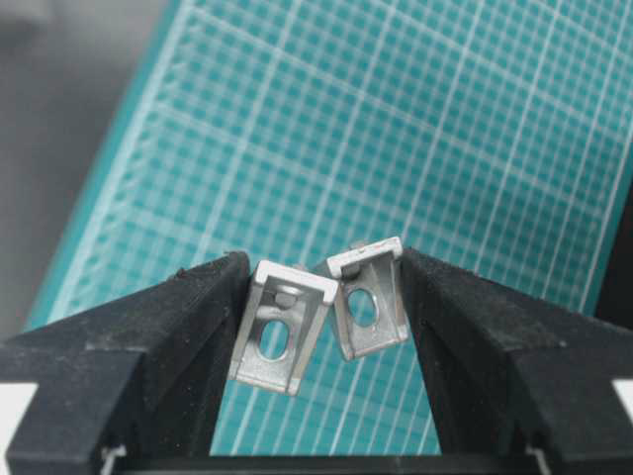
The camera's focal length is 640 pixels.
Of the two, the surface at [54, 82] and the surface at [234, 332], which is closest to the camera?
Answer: surface at [234, 332]
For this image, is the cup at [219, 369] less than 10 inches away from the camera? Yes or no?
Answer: Not in view.
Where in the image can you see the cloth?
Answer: Not in the image.
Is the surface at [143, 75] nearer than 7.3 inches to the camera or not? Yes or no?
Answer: No.
